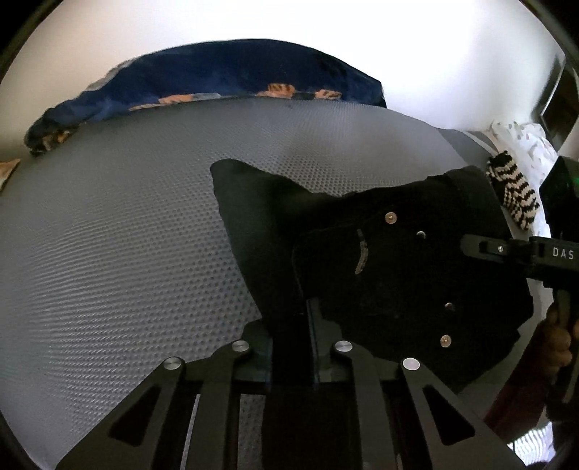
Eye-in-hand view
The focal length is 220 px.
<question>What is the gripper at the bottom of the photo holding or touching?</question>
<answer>Black fabric</answer>
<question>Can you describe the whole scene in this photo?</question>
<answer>A black garment with several light-coloured buttons is bunched up on a grey, mesh-like padded surface. Dark gripper parts reach in from the bottom and the right side. A dark blue cloth with orange patterning lies along the far edge.</answer>
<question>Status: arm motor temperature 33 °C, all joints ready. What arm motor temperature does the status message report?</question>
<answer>33 °C</answer>
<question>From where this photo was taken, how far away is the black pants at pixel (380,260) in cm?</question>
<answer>15.6</answer>
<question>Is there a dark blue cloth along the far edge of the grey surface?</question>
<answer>Yes, a dark blue cloth lies along the far edge.</answer>
